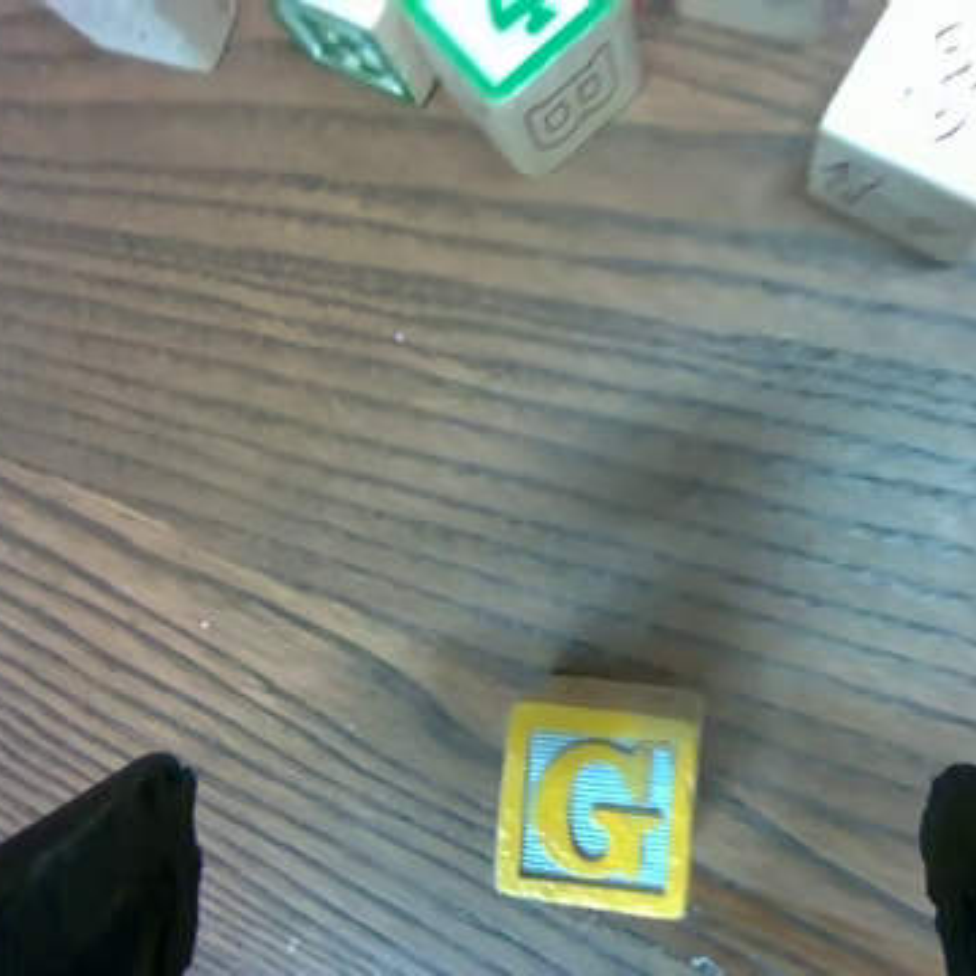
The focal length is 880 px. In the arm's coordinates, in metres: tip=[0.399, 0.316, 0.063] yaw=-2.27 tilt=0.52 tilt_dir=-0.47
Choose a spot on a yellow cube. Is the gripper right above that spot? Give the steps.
Yellow cube: at (597, 795)
Spot straight below the gripper: (614, 734)
Error right in the image ~ -0.002 m
Error up in the image ~ -0.010 m
Image right, in the arm's axes = (cos(yaw), sin(yaw)) = (cos(-2.27), sin(-2.27)) = (-0.644, -0.765)
Image up, in the arm's axes = (-sin(yaw), cos(yaw)) = (0.765, -0.644)
Move = error right * image right + error up * image up = -0.002 * (-0.644, -0.765) + (-0.010) * (0.765, -0.644) = (-0.006, 0.008) m
Target = tip + move = (0.399, 0.316) + (-0.006, 0.008) = (0.393, 0.324) m
Distance to move = sqrt((-0.006)**2 + 0.008**2) = 0.010 m
Lined up (within 0.02 m)? 0.010 < 0.02, so yes
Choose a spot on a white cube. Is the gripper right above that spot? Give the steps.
White cube: at (963, 71)
Spot straight below the gripper: (614, 734)
Error right in the image ~ 0.054 m
Error up in the image ~ 0.102 m
Image right, in the arm's axes = (cos(yaw), sin(yaw)) = (cos(-2.27), sin(-2.27)) = (-0.644, -0.765)
Image up, in the arm's axes = (-sin(yaw), cos(yaw)) = (0.765, -0.644)
Move = error right * image right + error up * image up = 0.054 * (-0.644, -0.765) + 0.102 * (0.765, -0.644) = (0.043, -0.107) m
Target = tip + move = (0.399, 0.316) + (0.043, -0.107) = (0.442, 0.209) m
Distance to move = sqrt(0.043**2 + (-0.107)**2) = 0.115 m
Lined up (within 0.02 m)? 0.115 >= 0.02, so no
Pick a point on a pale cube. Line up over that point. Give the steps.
Pale cube: at (375, 58)
Spot straight below the gripper: (614, 734)
Error right in the image ~ -0.047 m
Error up in the image ~ 0.121 m
Image right, in the arm's axes = (cos(yaw), sin(yaw)) = (cos(-2.27), sin(-2.27)) = (-0.644, -0.765)
Image up, in the arm's axes = (-sin(yaw), cos(yaw)) = (0.765, -0.644)
Move = error right * image right + error up * image up = -0.047 * (-0.644, -0.765) + 0.121 * (0.765, -0.644) = (0.123, -0.042) m
Target = tip + move = (0.399, 0.316) + (0.123, -0.042) = (0.522, 0.274) m
Distance to move = sqrt(0.123**2 + (-0.042)**2) = 0.130 m
Lined up before moving (within 0.02 m)? 0.130 >= 0.02, so no
